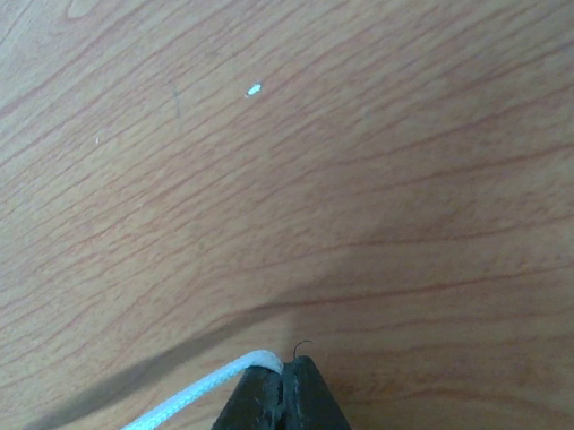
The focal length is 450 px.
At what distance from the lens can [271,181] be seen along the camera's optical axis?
0.106 meters

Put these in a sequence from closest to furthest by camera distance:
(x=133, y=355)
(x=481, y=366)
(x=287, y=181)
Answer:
(x=481, y=366), (x=287, y=181), (x=133, y=355)

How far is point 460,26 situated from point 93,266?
117 millimetres

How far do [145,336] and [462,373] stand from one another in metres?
0.083

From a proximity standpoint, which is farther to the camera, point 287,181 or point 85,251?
point 85,251

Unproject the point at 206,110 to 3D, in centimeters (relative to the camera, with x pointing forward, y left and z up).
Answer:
(11.6, 2.1, 2.7)

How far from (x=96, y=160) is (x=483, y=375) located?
0.119 m

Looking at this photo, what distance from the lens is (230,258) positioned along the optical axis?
0.111m

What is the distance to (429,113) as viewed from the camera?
90 millimetres

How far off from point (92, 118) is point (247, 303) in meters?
0.079

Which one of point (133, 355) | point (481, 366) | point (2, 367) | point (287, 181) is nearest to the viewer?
point (481, 366)

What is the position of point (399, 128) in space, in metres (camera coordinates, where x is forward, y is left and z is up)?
(0.092, -0.023, 0.018)

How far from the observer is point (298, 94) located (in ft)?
0.341

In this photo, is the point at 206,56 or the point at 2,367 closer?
the point at 206,56

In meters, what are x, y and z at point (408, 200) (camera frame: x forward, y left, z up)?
(0.091, -0.025, 0.003)

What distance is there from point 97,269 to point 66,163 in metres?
0.038

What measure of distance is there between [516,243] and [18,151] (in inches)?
6.27

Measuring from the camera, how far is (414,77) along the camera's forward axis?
0.091 m

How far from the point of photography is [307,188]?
0.334 feet

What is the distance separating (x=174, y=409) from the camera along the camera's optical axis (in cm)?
11.5

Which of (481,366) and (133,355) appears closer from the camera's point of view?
(481,366)

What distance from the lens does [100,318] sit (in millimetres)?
133

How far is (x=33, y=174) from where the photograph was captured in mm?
151
